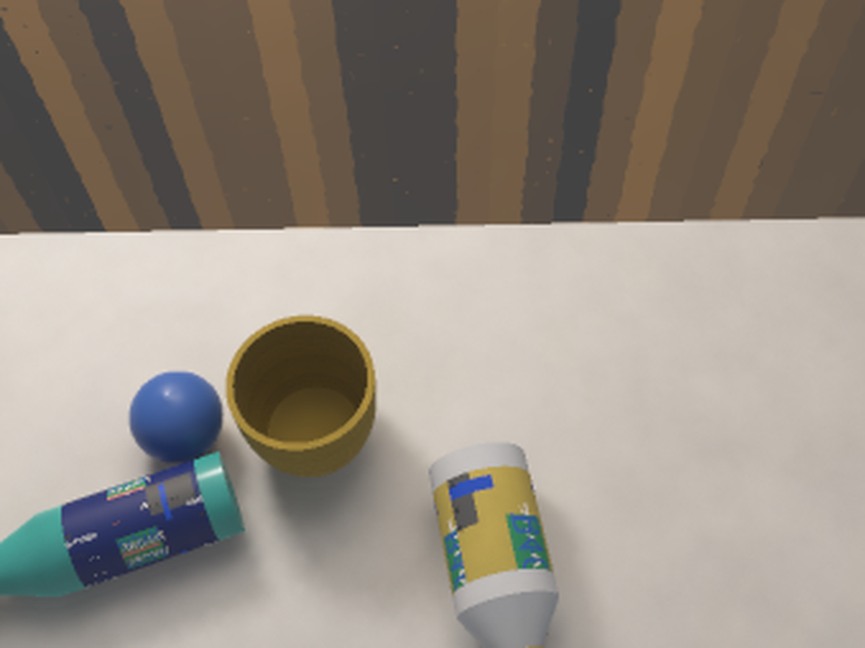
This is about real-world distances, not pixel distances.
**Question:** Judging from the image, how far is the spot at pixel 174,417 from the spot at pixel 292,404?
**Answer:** Around 8 cm

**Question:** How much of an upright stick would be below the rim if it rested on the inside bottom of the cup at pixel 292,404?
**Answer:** Around 7 cm

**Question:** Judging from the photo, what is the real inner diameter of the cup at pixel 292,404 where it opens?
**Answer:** Around 8 cm

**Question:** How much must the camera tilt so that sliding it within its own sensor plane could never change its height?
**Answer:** Around 29 deg

